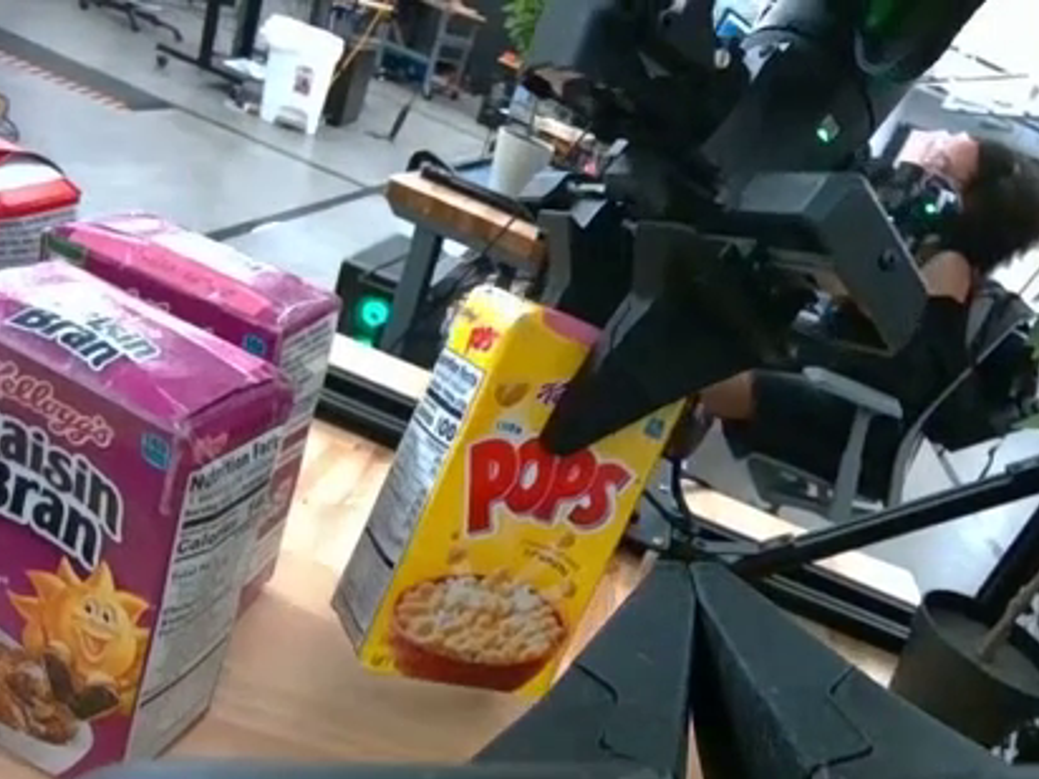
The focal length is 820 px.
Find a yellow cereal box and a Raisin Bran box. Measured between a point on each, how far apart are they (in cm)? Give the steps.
Yellow cereal box: at (495, 528), depth ≈ 27.0 cm
Raisin Bran box: at (92, 419), depth ≈ 17.5 cm
Gap in the image plane ≈ 7.9 cm
Depth gap = 27.0 - 17.5 = 9.5 cm
Straight-line distance = √(gap in the image plane² + depth gap²) = √(7.9² + 9.5²) = 12.4 cm
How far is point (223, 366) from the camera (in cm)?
19.2
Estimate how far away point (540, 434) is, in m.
0.266
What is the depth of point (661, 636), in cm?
8.1
